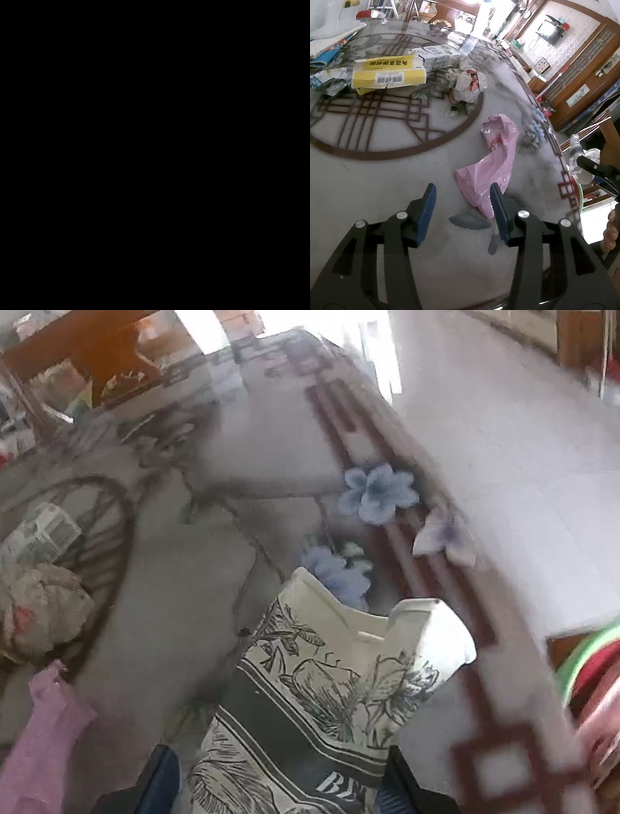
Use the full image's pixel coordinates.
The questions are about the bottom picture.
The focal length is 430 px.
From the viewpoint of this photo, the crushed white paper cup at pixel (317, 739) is 10.6 centimeters away.
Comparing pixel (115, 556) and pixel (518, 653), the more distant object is pixel (115, 556).
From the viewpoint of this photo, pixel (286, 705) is 11.3 centimeters away.
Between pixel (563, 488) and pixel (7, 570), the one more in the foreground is pixel (7, 570).
